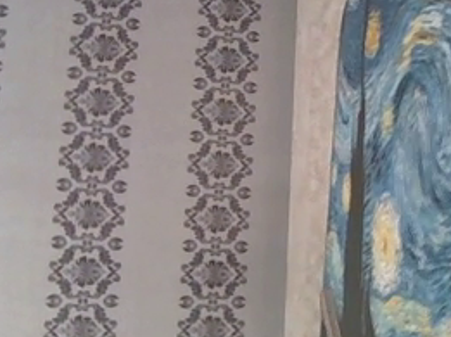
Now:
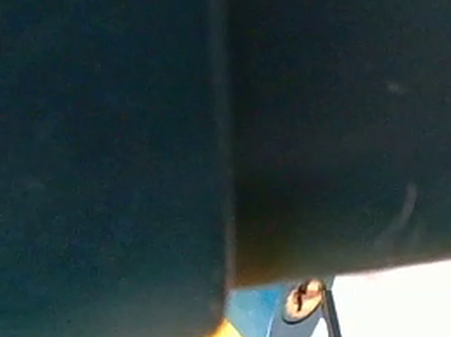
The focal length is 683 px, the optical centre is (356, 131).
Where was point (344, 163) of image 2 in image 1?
out of view
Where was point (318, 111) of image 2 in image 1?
out of view
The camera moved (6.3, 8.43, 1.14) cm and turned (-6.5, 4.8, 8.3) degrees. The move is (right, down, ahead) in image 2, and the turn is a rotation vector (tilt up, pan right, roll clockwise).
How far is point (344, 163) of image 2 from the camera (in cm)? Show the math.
Match in image 1: out of view, so can't triangulate
Depth by eye ≈ 5.2 cm
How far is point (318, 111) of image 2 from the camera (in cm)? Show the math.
Match in image 1: out of view, so can't triangulate
Depth by eye ≈ 5.1 cm
